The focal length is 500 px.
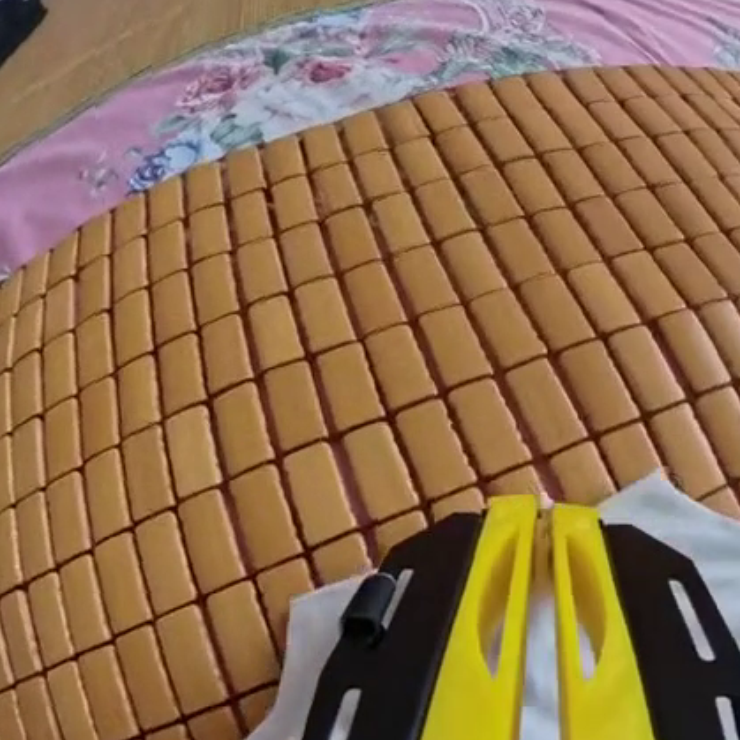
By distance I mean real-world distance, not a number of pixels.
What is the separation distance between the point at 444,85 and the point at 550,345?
0.673 feet

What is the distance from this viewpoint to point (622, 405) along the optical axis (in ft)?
0.600

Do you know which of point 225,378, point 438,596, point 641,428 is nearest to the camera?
point 438,596

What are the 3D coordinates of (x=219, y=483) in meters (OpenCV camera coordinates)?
(-0.063, 0.043, 0.204)

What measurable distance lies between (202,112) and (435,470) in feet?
1.020

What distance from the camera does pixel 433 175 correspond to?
0.263 m

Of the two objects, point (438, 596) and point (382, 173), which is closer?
point (438, 596)

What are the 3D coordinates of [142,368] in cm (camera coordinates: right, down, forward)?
(-11.1, -0.5, 24.1)

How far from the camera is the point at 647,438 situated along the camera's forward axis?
0.174m

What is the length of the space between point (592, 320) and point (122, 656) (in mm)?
245

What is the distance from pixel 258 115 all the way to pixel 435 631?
0.338 m

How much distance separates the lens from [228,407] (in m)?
0.220

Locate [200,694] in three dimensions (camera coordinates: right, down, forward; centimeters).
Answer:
(-7.5, 11.5, 16.6)

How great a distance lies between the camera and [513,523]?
0.334 ft

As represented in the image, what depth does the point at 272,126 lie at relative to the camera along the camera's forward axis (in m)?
0.314

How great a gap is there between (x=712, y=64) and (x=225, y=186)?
35.4 centimetres

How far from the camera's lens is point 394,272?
0.774 ft

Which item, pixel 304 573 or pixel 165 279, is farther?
pixel 165 279

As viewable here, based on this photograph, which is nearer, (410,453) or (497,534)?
(497,534)

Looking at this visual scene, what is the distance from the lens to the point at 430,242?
9.48 inches

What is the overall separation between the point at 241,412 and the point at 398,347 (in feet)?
0.235

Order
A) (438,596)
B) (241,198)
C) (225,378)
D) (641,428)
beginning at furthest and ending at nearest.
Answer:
(241,198), (225,378), (641,428), (438,596)

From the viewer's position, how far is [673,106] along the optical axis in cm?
27.0
